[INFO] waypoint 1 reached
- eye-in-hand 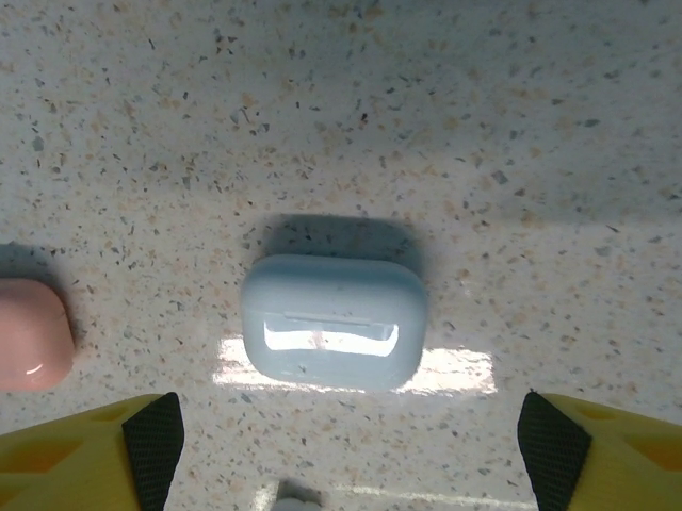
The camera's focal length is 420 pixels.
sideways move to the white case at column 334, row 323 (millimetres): left by 4
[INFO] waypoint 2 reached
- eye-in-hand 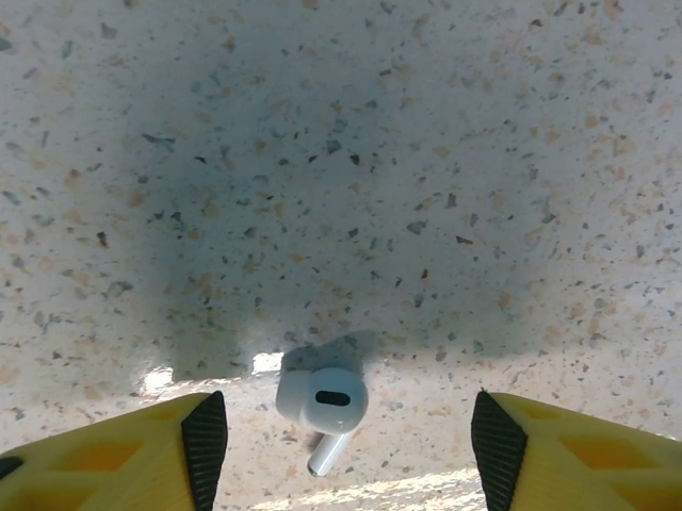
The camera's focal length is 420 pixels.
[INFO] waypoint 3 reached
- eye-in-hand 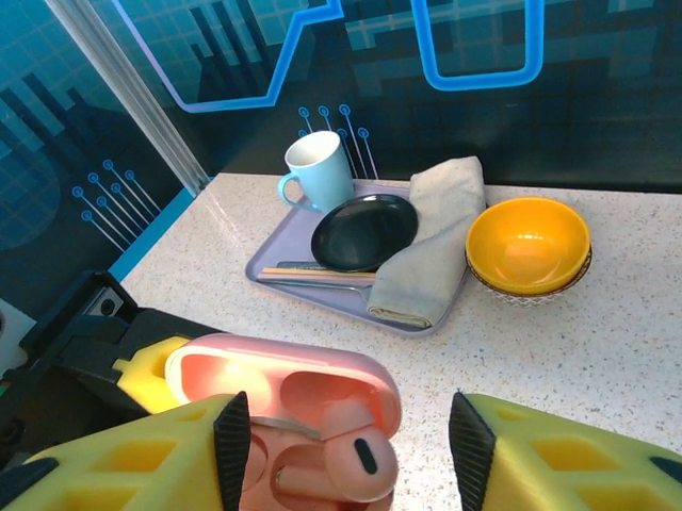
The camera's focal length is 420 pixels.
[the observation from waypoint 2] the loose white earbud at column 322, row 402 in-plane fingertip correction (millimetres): left by 6 and up by 1
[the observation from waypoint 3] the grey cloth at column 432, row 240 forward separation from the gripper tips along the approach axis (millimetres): 379
